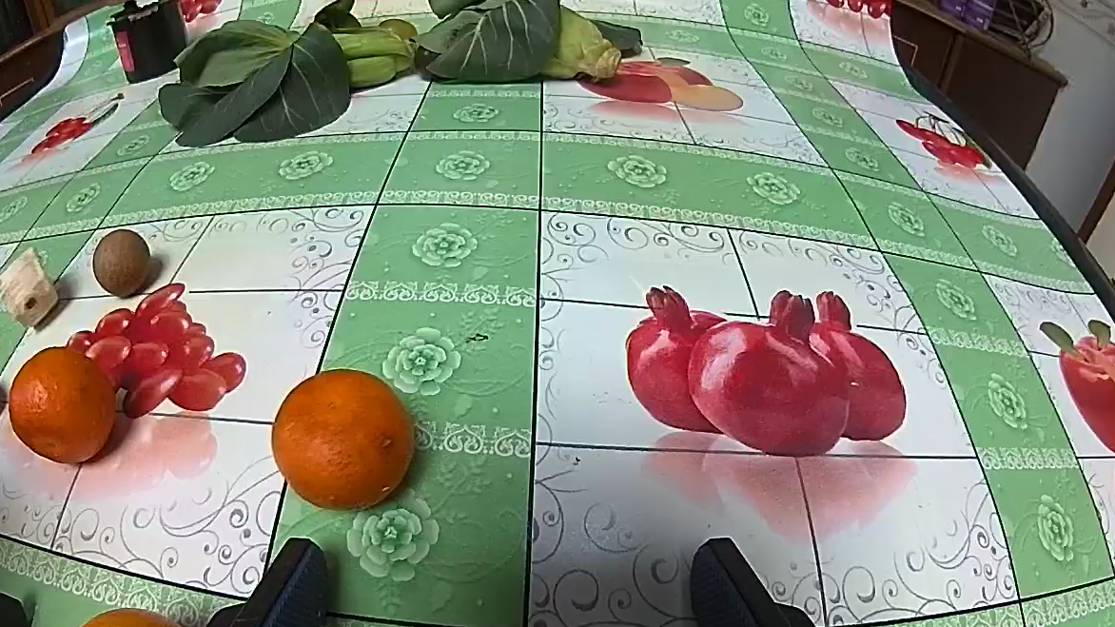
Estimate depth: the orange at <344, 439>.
From where the picture was taken, the orange at <344, 439> is about 11.5 cm away.
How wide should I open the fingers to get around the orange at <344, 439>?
To grasp the orange at <344, 439>, the gripper must open about 3.0 cm.
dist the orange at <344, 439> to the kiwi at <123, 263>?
Between the orange at <344, 439> and the kiwi at <123, 263>, the distance is 12.2 cm.
